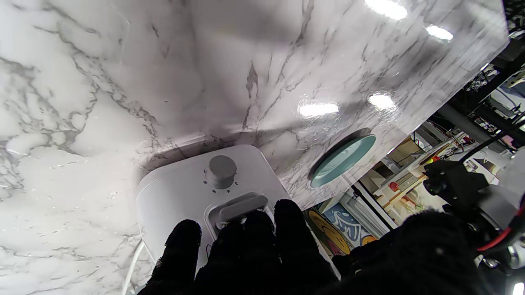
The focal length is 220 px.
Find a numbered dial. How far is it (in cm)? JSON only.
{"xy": [222, 171], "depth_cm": 19.2}
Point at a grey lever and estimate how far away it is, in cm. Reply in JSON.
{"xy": [241, 207], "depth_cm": 18.4}
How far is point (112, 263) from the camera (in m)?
0.329
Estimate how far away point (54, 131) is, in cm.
14.4
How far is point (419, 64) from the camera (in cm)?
37.7
